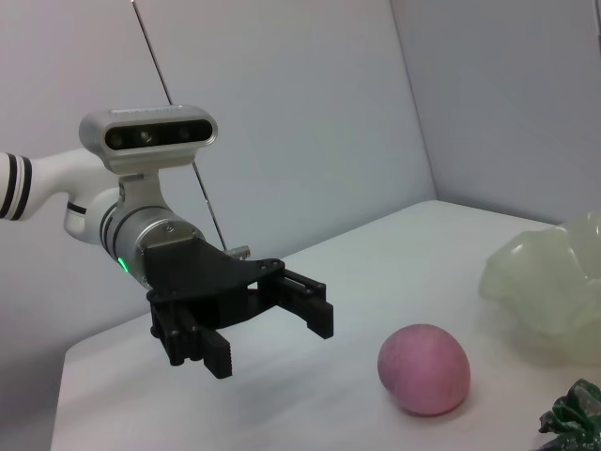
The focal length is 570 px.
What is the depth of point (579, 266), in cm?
52.0
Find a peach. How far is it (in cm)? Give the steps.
Location: (424, 369)
Endpoints: (390, 394), (460, 346)
Size in pixels = √((460 − 390)² + (394 − 346)²) = 85 px
Physical size ≈ 6.2 cm
Depth = focal length × physical size ÷ size in pixels = 570 × 6.2 ÷ 85 = 41.6 cm
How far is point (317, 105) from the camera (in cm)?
86.3
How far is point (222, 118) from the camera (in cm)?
82.0
